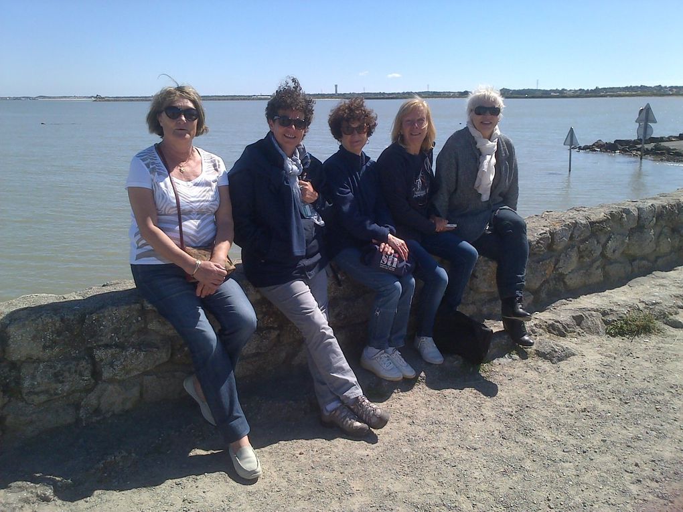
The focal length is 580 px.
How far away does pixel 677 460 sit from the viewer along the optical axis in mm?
2902

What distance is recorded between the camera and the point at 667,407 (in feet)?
11.1

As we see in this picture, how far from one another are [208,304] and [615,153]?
3123 centimetres

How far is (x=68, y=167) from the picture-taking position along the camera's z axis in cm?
2020

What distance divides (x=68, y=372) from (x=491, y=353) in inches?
103

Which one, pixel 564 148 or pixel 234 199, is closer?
pixel 234 199

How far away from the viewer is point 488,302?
4.42 metres

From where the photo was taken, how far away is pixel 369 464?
9.34 feet

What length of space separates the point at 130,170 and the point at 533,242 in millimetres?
2998

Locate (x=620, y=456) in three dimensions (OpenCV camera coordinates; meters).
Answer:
(1.41, 1.02, 2.93)

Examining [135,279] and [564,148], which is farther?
[564,148]

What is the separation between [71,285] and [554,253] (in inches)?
260

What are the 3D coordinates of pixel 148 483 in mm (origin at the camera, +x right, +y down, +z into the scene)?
(-888, 1050, 2668)

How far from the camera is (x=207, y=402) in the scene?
2895mm

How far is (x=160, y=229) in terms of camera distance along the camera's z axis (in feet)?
9.58

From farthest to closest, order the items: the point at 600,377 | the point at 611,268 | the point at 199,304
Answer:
the point at 611,268, the point at 600,377, the point at 199,304

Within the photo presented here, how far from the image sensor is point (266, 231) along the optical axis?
127 inches

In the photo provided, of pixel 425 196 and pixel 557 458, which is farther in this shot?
pixel 425 196

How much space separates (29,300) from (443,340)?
2.51 metres

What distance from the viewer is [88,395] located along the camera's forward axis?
296 cm

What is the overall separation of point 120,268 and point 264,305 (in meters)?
6.36

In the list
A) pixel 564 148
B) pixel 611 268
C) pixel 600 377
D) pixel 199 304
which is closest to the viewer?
pixel 199 304

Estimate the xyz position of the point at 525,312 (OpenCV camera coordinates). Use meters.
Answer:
(1.25, 0.38, 3.93)
